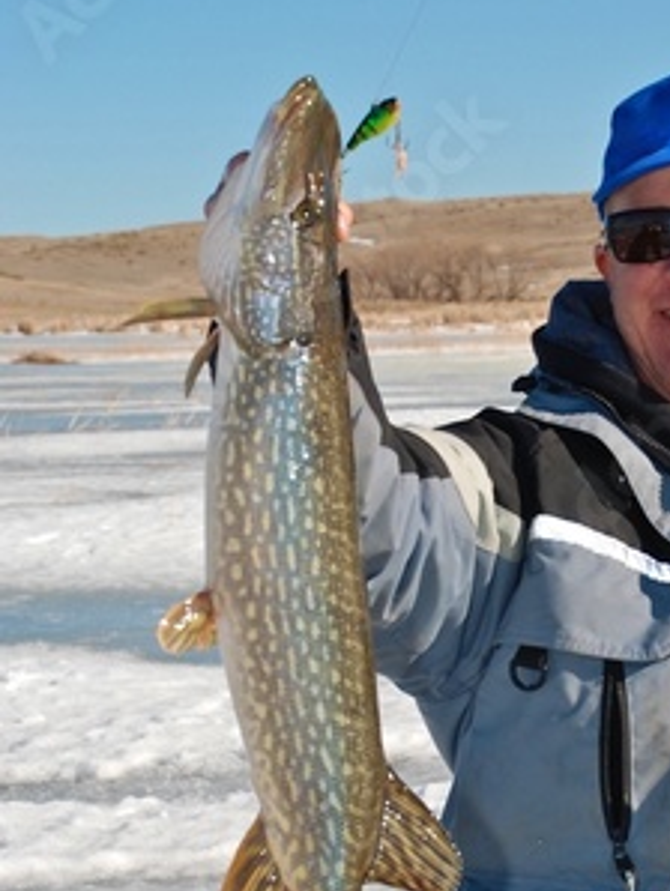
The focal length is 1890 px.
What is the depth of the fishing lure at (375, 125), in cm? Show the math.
Endpoints: (344, 148), (401, 106)
Real size ≈ 8.7 cm
Size in pixels = √((401 − 344)² + (148 − 106)²) = 71 px
Distance = focal length × real size / size in pixels = 1890 × 8.7 / 71 = 231.6 cm
